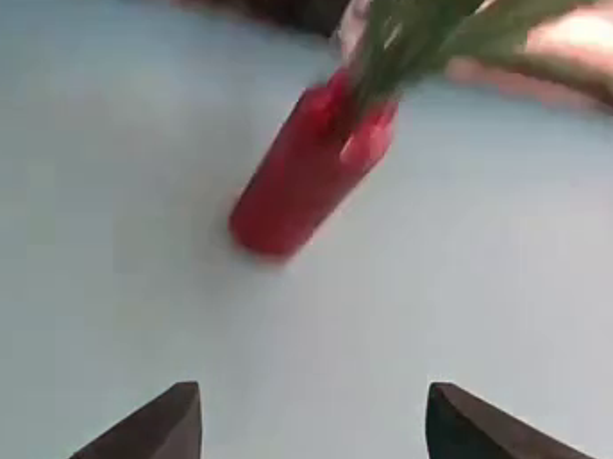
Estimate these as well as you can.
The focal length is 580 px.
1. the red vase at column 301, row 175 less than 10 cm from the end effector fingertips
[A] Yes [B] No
[B]
